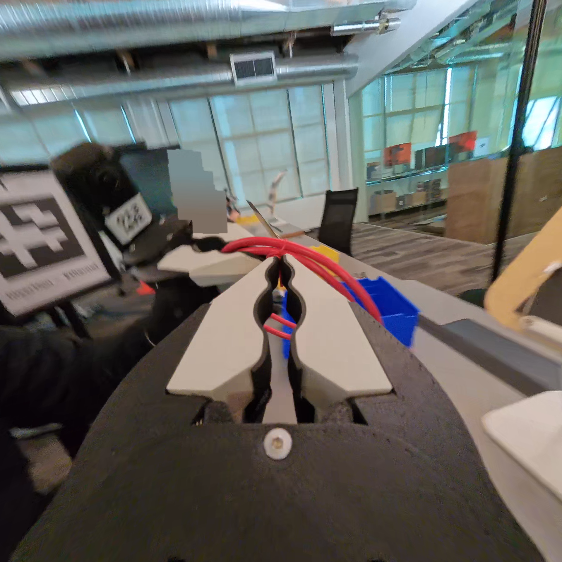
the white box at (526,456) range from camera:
1.0 feet
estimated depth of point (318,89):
15.4 feet
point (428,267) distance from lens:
8.3 feet
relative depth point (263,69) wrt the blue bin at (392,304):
10.1 feet
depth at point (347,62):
13.0 feet
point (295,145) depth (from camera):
16.3 feet
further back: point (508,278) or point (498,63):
Point (498,63)
